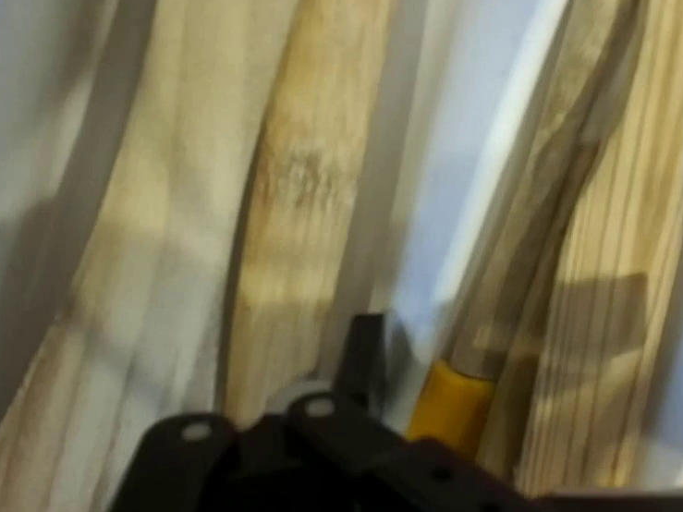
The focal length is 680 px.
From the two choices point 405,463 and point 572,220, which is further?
point 572,220

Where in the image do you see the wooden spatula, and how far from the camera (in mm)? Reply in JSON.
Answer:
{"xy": [625, 282], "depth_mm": 153}

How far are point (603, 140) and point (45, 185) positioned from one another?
121 millimetres

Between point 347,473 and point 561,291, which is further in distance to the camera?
point 561,291

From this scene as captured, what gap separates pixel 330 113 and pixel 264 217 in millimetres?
27

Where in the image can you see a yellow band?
(453, 407)

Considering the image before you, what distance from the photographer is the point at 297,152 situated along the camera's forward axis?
0.499 feet

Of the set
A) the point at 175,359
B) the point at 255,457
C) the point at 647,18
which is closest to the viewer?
the point at 255,457

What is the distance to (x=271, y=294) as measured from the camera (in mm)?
159

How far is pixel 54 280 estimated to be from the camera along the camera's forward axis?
16.3 cm

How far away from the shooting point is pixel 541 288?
0.16m

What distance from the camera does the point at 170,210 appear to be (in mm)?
153

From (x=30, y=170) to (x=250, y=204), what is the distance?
0.04 m

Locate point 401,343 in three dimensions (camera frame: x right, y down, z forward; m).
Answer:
(0.014, 0.020, 0.155)

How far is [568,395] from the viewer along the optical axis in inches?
6.20

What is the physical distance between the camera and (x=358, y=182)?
0.16 m

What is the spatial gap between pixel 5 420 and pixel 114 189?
5.9 cm

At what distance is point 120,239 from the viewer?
15.3 cm

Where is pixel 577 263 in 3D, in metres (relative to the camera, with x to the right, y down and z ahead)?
(0.054, 0.002, 0.151)
